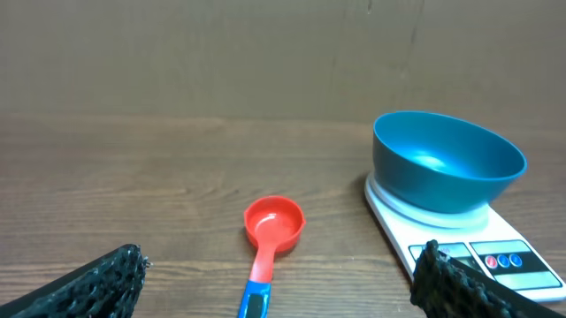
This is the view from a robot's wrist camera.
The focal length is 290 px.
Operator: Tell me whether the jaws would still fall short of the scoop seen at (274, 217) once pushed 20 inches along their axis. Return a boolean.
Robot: false
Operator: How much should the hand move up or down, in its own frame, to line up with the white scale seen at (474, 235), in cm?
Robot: down: 14.6
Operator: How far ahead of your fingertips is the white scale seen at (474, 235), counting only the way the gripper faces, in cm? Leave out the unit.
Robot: 18.1
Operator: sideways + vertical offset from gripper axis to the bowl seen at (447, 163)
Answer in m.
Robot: right: 0.232, down: 0.112
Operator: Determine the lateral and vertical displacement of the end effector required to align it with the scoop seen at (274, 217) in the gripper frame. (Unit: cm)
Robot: left: 1.1, down: 14.0
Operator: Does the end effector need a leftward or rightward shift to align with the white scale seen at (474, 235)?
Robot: right
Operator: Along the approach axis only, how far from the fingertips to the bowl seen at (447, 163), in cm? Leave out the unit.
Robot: 29.3
